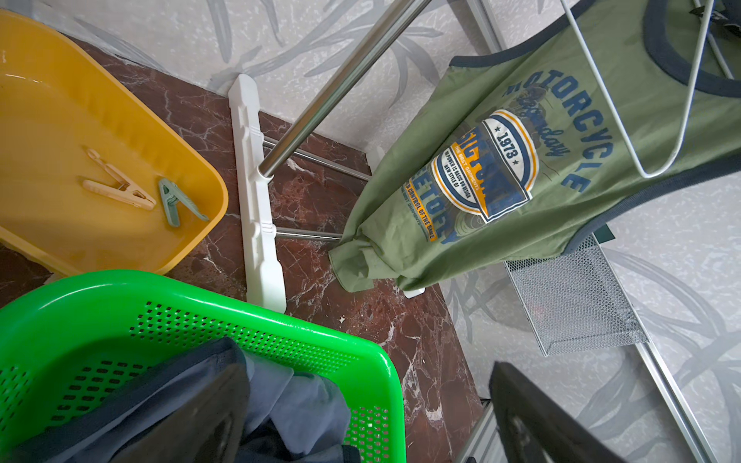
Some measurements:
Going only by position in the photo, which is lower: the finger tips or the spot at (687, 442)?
The spot at (687, 442).

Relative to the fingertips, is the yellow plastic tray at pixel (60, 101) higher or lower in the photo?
Higher.

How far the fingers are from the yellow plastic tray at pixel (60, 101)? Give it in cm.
42.0 centimeters.

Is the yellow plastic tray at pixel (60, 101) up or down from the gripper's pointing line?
Up.

